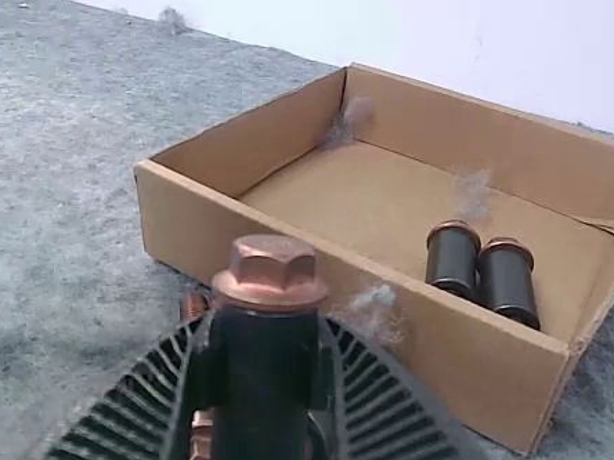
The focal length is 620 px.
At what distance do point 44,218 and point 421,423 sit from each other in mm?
217

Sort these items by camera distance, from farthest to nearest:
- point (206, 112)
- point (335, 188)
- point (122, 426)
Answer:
point (206, 112) → point (335, 188) → point (122, 426)

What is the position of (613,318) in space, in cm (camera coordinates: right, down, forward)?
(11.2, 3.2, 23.2)

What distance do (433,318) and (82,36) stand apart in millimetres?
403

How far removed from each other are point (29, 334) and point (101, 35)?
340 mm

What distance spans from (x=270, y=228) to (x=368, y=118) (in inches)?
6.12

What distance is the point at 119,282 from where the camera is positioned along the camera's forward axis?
0.233 m

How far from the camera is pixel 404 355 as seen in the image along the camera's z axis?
0.637ft

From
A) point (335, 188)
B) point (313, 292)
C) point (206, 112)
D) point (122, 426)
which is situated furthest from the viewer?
point (206, 112)

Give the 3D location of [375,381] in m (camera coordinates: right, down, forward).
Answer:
(0.011, 0.025, 0.103)

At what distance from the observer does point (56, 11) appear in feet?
1.743

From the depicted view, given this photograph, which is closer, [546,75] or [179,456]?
[179,456]

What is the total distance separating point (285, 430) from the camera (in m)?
0.119

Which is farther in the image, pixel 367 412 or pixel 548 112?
pixel 548 112

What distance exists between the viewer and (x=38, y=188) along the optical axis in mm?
284

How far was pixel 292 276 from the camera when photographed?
0.375 feet

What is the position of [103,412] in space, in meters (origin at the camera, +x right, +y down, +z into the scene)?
(-0.029, 0.026, 0.091)

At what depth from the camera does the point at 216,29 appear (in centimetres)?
50.2

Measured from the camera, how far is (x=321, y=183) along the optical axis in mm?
306

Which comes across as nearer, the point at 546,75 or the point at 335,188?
the point at 335,188

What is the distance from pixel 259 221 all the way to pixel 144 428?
11.6cm

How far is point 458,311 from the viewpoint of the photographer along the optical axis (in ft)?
0.566

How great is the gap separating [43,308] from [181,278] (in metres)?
0.049
